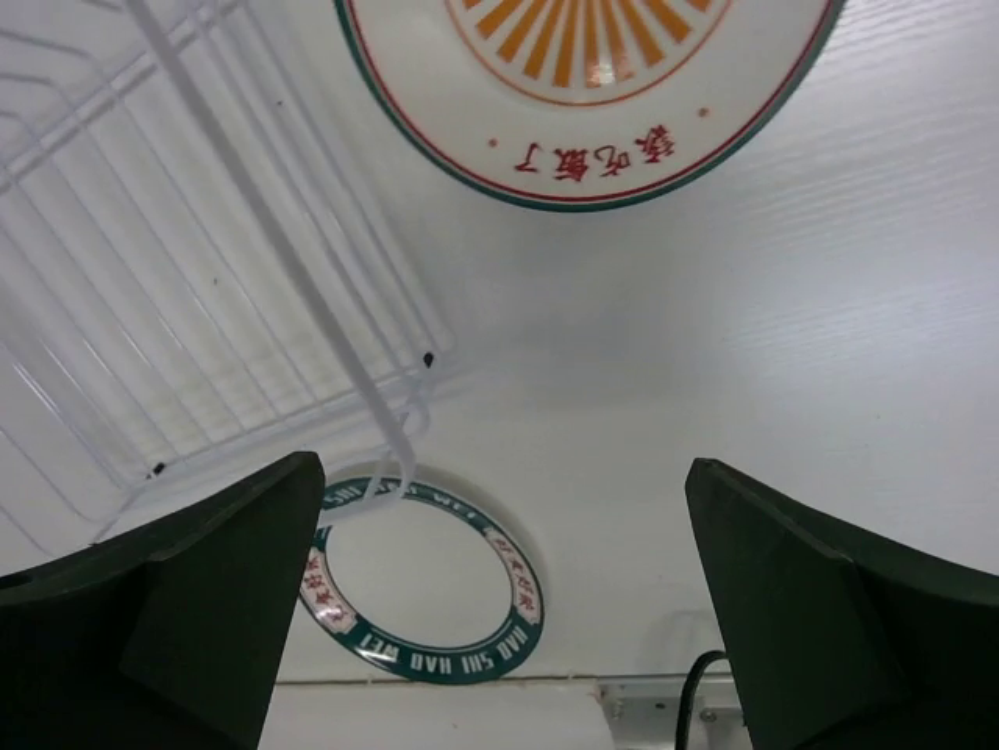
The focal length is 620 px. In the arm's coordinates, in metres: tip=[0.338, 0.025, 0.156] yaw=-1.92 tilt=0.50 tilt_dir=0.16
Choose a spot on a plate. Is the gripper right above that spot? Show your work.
Plate: at (556, 105)
Going straight down, the gripper lands at: (590, 286)
Offset right in the image ≈ -0.019 m
Offset up in the image ≈ 0.080 m
Image right, in the arm's axes = (cos(yaw), sin(yaw)) = (cos(-1.92), sin(-1.92)) = (-0.342, -0.940)
Image up, in the arm's axes = (-sin(yaw), cos(yaw)) = (0.940, -0.342)
Move = offset right × image right + offset up × image up = -0.019 × (-0.342, -0.940) + 0.080 × (0.940, -0.342) = (0.082, -0.010) m
Goal = tip + move = (0.338, 0.025) + (0.082, -0.010) = (0.420, 0.015) m
Distance to move = √(0.082² + (-0.010)²) = 0.083 m
Lined up (within 0.02 m)? 0.083 ≥ 0.02, so no
